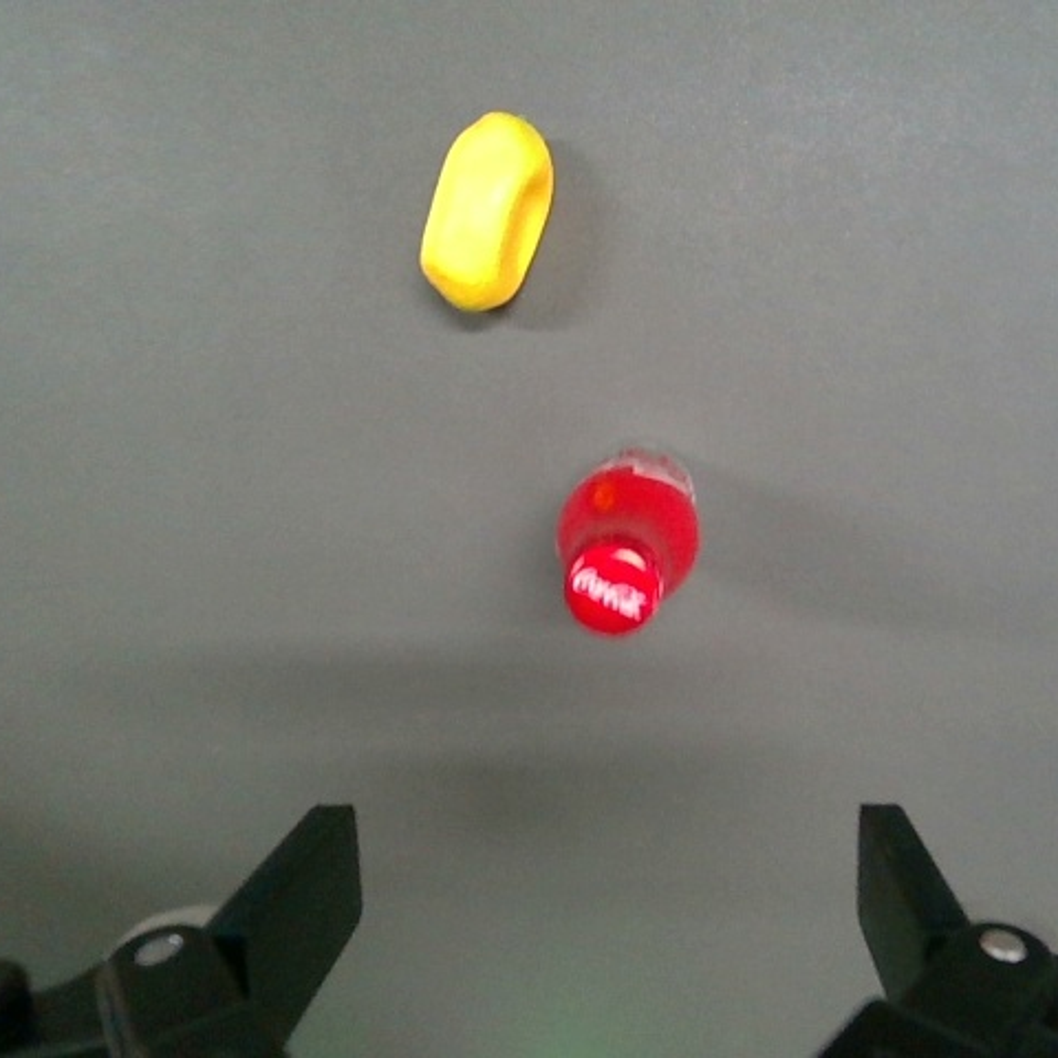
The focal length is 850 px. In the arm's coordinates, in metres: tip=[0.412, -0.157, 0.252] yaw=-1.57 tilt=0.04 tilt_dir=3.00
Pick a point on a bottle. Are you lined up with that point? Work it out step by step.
Bottle: at (629, 523)
Where the gripper would land: (637, 550)
Error right in the picture ~ 0.003 m
Error up in the picture ~ 0.038 m
Picture right, in the arm's axes = (cos(yaw), sin(yaw)) = (cos(-1.57), sin(-1.57)) = (0.001, -1.000)
Picture up, in the arm's axes = (-sin(yaw), cos(yaw)) = (1.000, 0.001)
Move = error right * picture right + error up * picture up = 0.003 * (0.001, -1.000) + 0.038 * (1.000, 0.001) = (0.038, -0.003) m
New position = tip + move = (0.412, -0.157) + (0.038, -0.003) = (0.450, -0.160) m
Distance to move = sqrt(0.038**2 + (-0.003)**2) = 0.038 m
Lined up (within 0.02 m)? 0.038 >= 0.02, so no
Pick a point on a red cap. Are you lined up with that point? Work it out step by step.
Red cap: at (613, 578)
Where the gripper would land: (637, 550)
Error right in the picture ~ -0.001 m
Error up in the picture ~ 0.027 m (measured parallel to the ground, though from here the point appears below the landing spot)
Picture right, in the arm's axes = (cos(yaw), sin(yaw)) = (cos(-1.57), sin(-1.57)) = (0.001, -1.000)
Picture up, in the arm's axes = (-sin(yaw), cos(yaw)) = (1.000, 0.001)
Move = error right * picture right + error up * picture up = -0.001 * (0.001, -1.000) + 0.027 * (1.000, 0.001) = (0.027, 0.001) m
New position = tip + move = (0.412, -0.157) + (0.027, 0.001) = (0.439, -0.156) m
Distance to move = sqrt(0.027**2 + 0.001**2) = 0.027 m
Lined up (within 0.02 m)? 0.027 >= 0.02, so no
